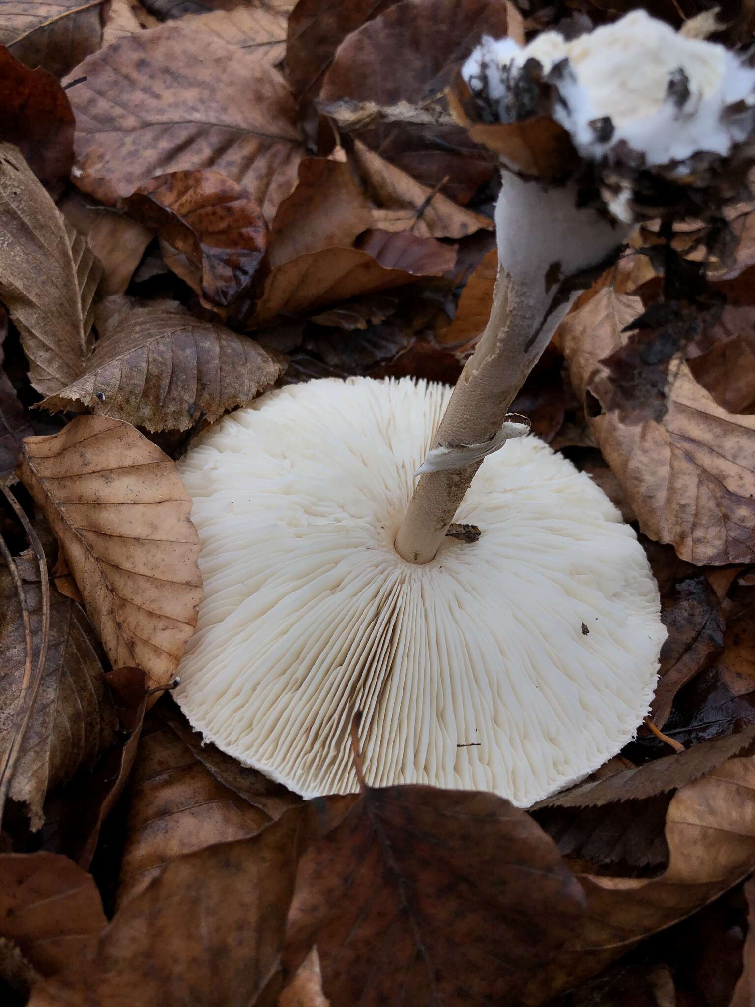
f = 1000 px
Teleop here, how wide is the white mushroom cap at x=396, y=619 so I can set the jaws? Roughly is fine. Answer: Somewhere near 13 centimetres.
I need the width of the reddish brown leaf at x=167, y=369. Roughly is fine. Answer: Roughly 4 centimetres.
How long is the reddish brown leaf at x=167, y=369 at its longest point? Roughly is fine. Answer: That's around 7 centimetres.
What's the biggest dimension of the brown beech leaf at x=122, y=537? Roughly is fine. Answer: 7 centimetres or so.
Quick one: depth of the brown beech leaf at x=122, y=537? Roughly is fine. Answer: Roughly 27 centimetres from the viewpoint.
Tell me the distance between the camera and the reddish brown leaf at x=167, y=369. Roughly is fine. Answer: I'd estimate 30 centimetres.
